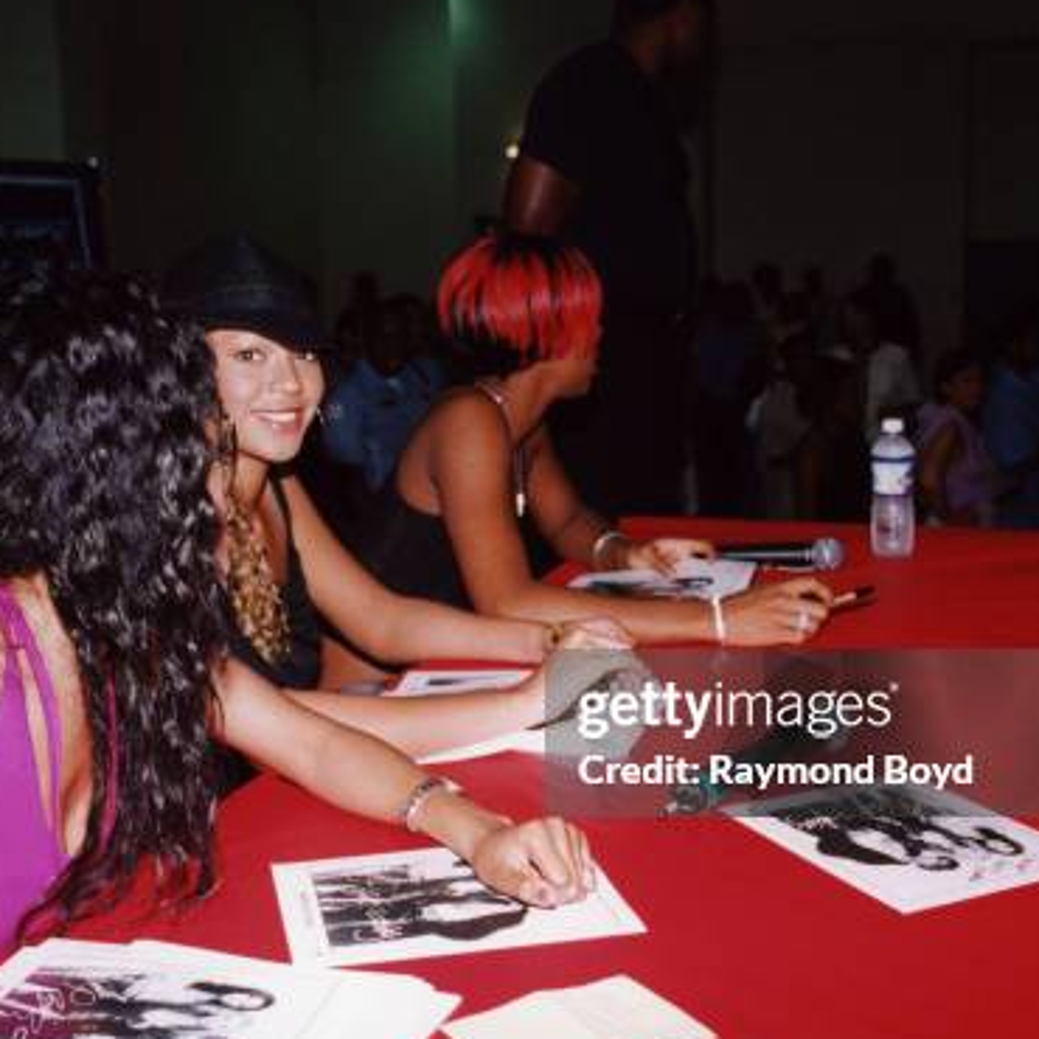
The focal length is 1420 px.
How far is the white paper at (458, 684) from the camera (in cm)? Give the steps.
Edge pixels: (393, 684), (525, 677)
True span parallel to the image plane ≈ 17.4 cm
Span in the image = √((525 - 393)² + (684 - 677)²) = 132 px
Depth = focal length · true span / span in the image = 1420 · 17.4 / 132 = 187.2 cm
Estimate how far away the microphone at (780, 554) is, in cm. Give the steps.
Edge pixels: (718, 553), (845, 553)
True span parallel to the image plane ≈ 22.8 cm
Span in the image = 845 - 718 = 127 px
Depth = focal length · true span / span in the image = 1420 · 22.8 / 127 = 254.9 cm
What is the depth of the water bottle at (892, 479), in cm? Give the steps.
Edge pixels: (893, 417), (892, 558)
True span parallel to the image plane ≈ 25.8 cm
Span in the image = √((893 - 892)² + (558 - 417)²) = 141 px
Depth = focal length · true span / span in the image = 1420 · 25.8 / 141 = 259.8 cm
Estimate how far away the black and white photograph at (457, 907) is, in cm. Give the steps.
Edge pixels: (281, 923), (617, 888)
True span parallel to the image plane ≈ 28.5 cm
Span in the image = √((617 - 281)² + (923 - 888)²) = 338 px
Depth = focal length · true span / span in the image = 1420 · 28.5 / 338 = 119.7 cm
